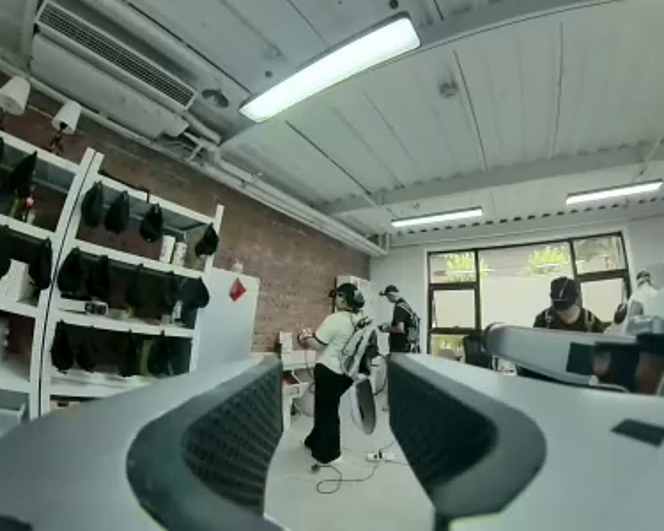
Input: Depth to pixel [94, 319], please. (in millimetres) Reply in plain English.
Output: Along the camera's viewing axis, pixel [94, 319] is 1373 millimetres out.
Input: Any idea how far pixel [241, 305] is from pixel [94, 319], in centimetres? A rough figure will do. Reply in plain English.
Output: From pixel [241, 305] to pixel [94, 319] it is 116 centimetres.
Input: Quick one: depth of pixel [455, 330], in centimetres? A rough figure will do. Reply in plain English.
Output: Along the camera's viewing axis, pixel [455, 330] is 456 centimetres out.
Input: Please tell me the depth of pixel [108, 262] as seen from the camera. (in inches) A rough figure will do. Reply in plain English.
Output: In this image, the depth of pixel [108, 262] is roughly 54 inches.
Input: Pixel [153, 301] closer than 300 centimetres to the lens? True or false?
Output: True.
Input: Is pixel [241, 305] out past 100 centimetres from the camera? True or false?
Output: True.
